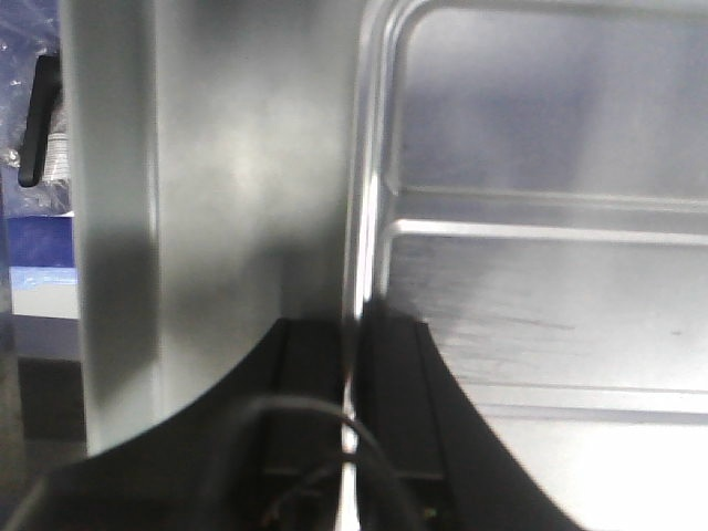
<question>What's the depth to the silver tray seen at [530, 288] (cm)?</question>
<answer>13.0 centimeters</answer>
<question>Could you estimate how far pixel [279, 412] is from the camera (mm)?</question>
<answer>83 millimeters</answer>
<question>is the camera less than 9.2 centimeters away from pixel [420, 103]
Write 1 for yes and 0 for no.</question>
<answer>0</answer>
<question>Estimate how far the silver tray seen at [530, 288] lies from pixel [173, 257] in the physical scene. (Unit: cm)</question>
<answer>8.5 centimeters</answer>
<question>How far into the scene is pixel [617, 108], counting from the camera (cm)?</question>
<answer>11.9 centimeters</answer>
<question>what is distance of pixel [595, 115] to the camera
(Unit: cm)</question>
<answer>12.0 centimeters</answer>
